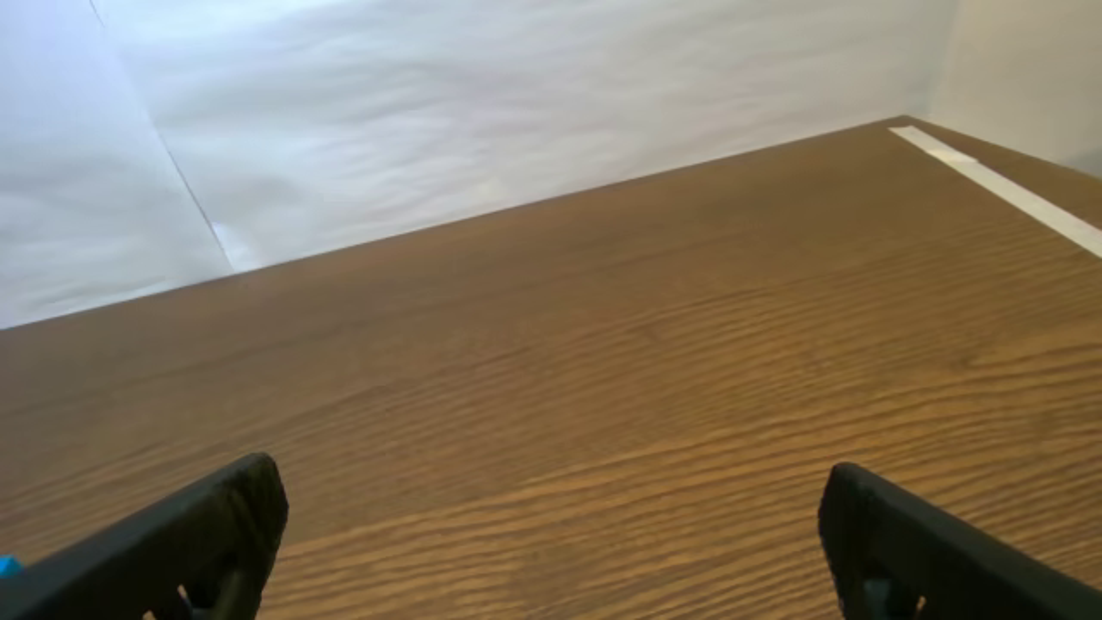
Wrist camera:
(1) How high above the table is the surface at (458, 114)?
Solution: Approximately 0.107 m
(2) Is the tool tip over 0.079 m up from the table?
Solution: Yes
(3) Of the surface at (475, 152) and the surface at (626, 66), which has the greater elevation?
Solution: The surface at (626, 66)
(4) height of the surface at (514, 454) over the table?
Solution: Approximately 0.000 m
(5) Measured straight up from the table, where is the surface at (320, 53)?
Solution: Approximately 0.185 m
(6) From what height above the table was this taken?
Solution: Approximately 0.252 m
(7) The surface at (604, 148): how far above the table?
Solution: Approximately 0.039 m
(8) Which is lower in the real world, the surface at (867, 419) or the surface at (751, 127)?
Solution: The surface at (867, 419)
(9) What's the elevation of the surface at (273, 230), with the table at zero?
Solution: Approximately 0.034 m
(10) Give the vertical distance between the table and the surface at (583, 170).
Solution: Approximately 0.020 m
